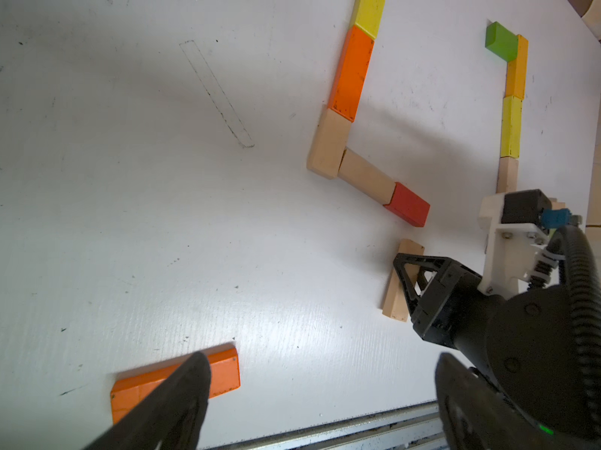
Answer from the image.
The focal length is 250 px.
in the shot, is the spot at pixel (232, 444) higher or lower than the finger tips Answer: Lower
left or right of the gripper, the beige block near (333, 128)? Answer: right
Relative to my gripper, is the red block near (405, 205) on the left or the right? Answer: right
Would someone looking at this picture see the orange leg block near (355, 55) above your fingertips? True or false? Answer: True
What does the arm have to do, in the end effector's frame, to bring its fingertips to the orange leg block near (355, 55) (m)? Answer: right: 0.035, up: 0.117 and forward: 0.243
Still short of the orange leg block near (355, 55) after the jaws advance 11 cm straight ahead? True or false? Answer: True
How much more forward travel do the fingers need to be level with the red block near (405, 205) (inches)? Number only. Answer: 8.3
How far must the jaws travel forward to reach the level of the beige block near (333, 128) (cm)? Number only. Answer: 20.1
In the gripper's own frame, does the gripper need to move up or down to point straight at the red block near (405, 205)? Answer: down
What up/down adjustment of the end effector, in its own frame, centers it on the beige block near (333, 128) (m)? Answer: up: 0.054
